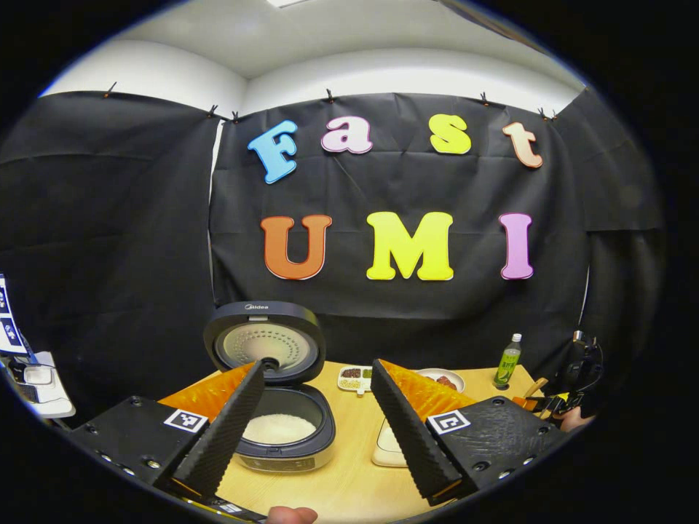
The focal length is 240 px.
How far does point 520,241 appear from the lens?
2.398 feet

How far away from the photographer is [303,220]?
3.012 ft

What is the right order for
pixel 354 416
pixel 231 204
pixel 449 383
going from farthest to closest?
1. pixel 231 204
2. pixel 449 383
3. pixel 354 416

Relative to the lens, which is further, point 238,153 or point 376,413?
point 238,153

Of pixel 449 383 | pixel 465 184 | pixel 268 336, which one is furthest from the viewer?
pixel 465 184

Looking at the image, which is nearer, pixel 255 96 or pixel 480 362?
pixel 480 362

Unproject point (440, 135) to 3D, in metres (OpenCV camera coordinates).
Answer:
(0.385, -0.578, 0.763)

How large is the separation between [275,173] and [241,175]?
18.5cm

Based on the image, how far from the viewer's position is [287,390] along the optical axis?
0.396 metres

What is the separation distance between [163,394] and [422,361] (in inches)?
46.75

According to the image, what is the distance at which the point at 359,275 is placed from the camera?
88.5cm

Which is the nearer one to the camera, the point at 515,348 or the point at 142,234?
the point at 515,348

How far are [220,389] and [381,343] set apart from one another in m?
0.849

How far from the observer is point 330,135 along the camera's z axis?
0.856m

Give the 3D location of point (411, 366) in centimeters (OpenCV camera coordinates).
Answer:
(26.5, 48.8, 85.4)

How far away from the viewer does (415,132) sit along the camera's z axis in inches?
30.74

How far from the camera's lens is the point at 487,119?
706 mm

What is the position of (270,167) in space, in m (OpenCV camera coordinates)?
(-0.346, -0.485, 0.924)

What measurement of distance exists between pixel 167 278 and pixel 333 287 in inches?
27.91

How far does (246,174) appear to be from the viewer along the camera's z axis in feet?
3.089

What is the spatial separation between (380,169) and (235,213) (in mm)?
673

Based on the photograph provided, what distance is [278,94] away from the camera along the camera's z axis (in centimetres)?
134.0

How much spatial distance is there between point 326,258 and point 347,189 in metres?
0.324
